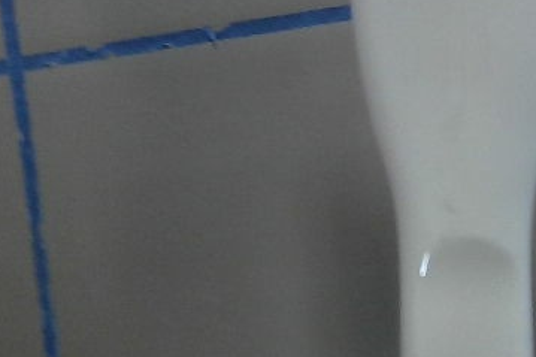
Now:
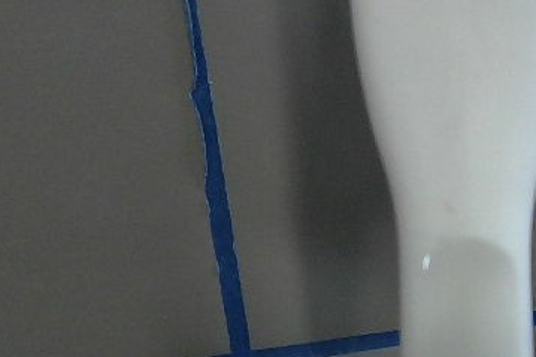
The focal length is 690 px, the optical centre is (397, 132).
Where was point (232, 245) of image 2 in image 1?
out of view
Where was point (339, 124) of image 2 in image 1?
out of view
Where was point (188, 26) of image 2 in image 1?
out of view
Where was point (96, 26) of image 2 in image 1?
out of view
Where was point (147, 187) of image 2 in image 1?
out of view
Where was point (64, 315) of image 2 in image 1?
out of view
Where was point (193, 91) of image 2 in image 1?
out of view
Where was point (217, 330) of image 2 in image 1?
out of view
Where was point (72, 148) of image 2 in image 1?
out of view
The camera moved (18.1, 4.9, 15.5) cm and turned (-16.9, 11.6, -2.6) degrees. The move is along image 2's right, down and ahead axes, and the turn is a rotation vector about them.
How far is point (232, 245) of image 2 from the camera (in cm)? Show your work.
Same point in image 1: out of view, so can't triangulate
Estimated depth ≈ 33.8 cm
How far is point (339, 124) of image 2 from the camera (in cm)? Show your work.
Same point in image 1: out of view, so can't triangulate
Estimated depth ≈ 32.6 cm
